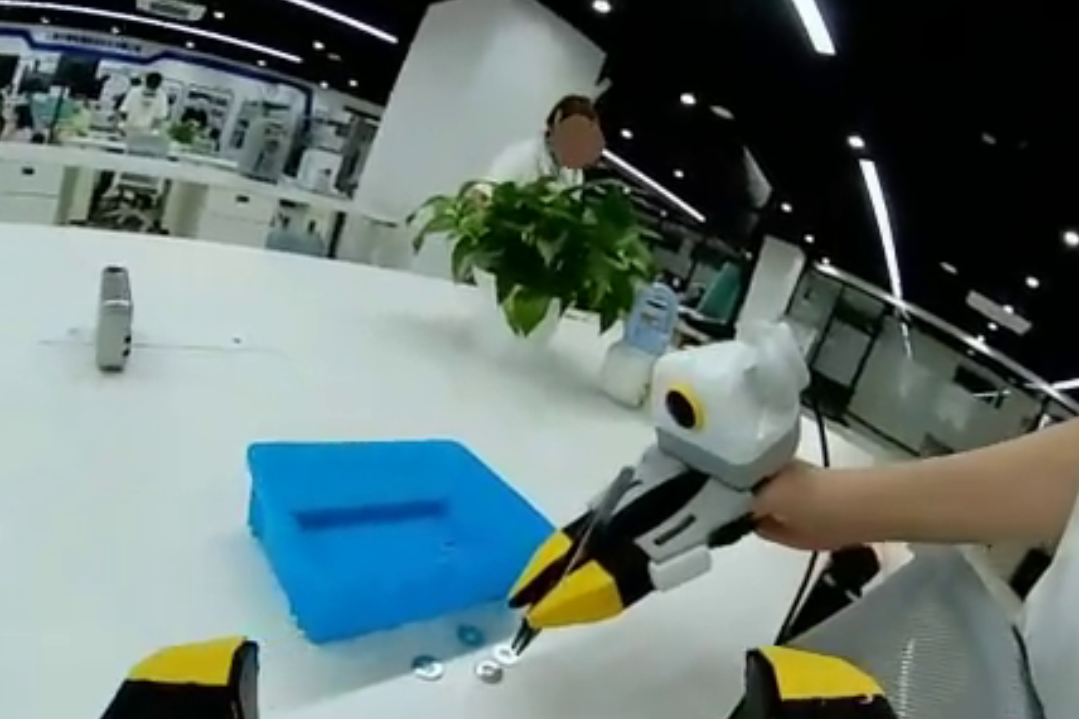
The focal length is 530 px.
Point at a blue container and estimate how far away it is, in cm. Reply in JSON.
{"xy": [386, 533], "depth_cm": 34.4}
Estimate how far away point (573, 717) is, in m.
0.247
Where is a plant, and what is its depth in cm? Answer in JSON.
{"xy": [560, 243], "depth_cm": 72.8}
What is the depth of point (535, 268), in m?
0.774
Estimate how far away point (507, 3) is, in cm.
247.3
